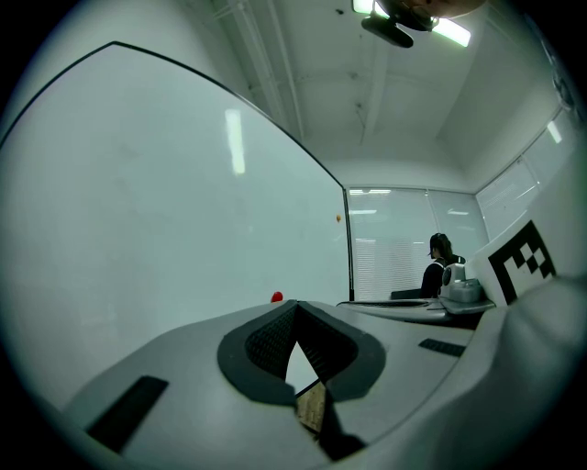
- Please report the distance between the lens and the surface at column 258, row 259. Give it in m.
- ~0.290 meters.
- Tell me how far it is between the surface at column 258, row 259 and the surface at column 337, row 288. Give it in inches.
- ~15.3 inches.
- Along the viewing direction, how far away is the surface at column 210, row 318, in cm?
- ~19.2 centimeters.
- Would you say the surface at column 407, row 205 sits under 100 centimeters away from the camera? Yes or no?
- No.
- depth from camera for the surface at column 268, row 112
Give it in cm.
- ~163.7 centimeters.
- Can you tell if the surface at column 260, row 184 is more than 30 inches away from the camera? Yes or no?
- No.
